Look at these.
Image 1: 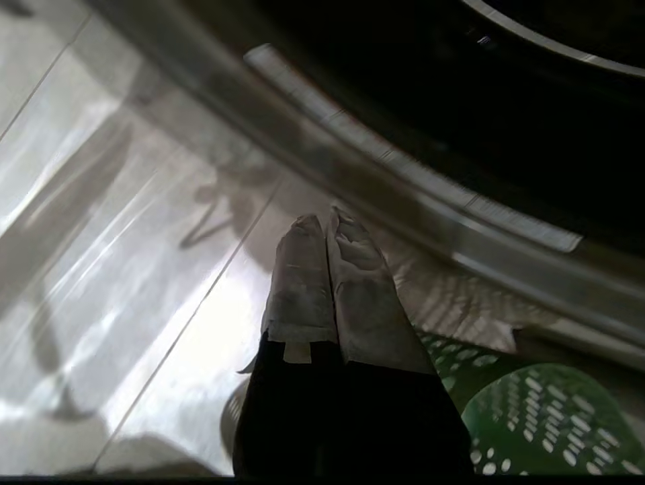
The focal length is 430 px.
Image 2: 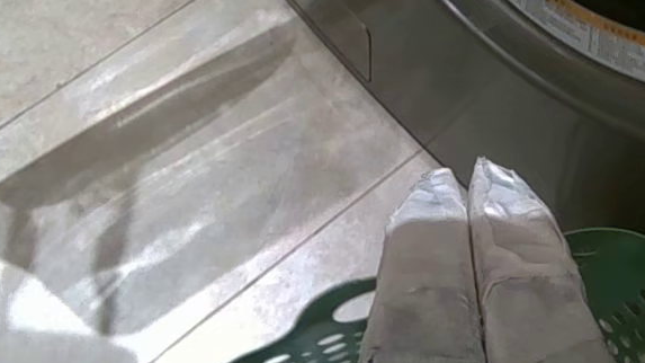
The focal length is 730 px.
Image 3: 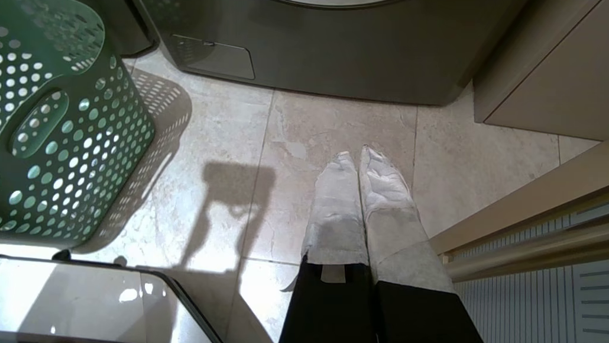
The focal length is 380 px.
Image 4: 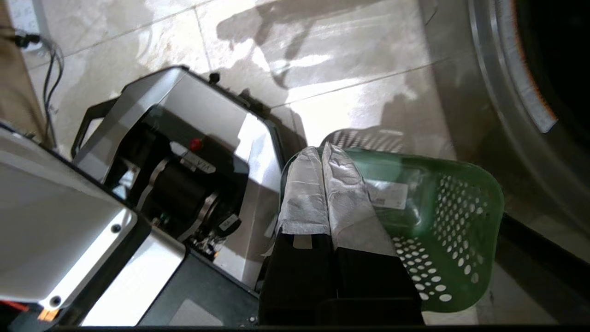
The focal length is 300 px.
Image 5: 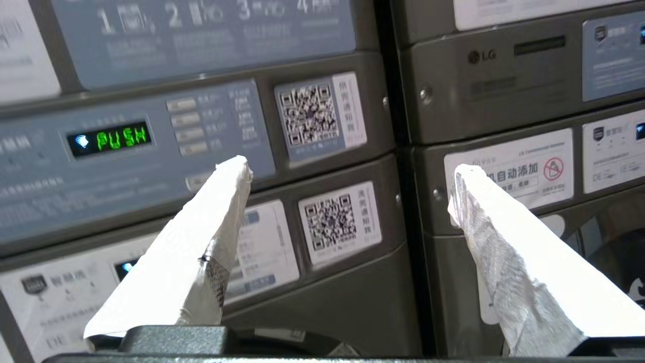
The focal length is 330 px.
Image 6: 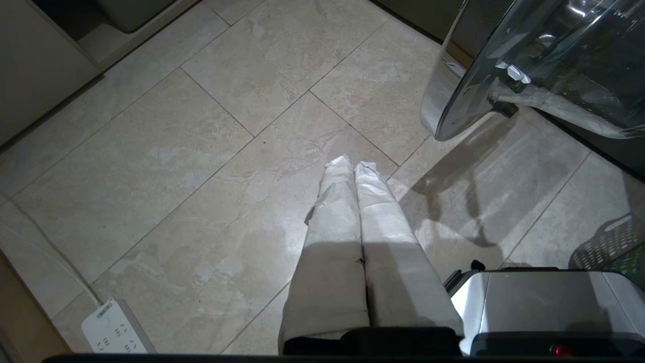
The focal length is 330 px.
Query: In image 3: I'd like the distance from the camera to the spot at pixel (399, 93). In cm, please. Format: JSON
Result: {"answer_cm": 79.9}
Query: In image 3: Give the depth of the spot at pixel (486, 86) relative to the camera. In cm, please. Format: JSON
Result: {"answer_cm": 79.1}
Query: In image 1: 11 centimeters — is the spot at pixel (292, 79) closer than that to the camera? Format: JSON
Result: {"answer": false}
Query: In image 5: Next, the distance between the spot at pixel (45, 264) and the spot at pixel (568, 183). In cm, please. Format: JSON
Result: {"answer_cm": 63.2}
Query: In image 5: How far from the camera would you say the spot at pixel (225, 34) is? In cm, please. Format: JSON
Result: {"answer_cm": 34.5}
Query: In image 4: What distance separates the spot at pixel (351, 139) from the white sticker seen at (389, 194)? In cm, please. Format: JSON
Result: {"answer_cm": 18.5}
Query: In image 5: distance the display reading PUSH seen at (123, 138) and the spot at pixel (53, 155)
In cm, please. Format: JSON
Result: {"answer_cm": 6.3}
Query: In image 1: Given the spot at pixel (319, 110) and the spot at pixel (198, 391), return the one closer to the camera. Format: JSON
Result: {"answer": "spot at pixel (319, 110)"}
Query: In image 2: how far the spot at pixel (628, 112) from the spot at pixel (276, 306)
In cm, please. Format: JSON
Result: {"answer_cm": 43.9}
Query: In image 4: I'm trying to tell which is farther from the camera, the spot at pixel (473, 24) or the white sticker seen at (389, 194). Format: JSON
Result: {"answer": "white sticker seen at (389, 194)"}
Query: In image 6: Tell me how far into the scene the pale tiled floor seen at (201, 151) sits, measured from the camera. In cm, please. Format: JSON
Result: {"answer_cm": 86.9}
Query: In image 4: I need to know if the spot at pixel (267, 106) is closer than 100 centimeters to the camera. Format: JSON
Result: {"answer": true}
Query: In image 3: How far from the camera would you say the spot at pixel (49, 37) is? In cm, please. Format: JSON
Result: {"answer_cm": 71.5}
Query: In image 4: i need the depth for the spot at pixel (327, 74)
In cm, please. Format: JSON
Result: {"answer_cm": 80.5}
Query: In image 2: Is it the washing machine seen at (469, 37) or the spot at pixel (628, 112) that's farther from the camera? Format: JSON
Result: {"answer": "washing machine seen at (469, 37)"}
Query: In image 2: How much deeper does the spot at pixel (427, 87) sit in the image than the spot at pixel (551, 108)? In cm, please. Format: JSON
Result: {"answer_cm": 15.1}
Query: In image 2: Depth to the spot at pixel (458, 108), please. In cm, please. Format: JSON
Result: {"answer_cm": 68.5}
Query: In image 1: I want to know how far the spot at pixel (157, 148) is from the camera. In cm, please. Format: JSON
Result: {"answer_cm": 56.5}
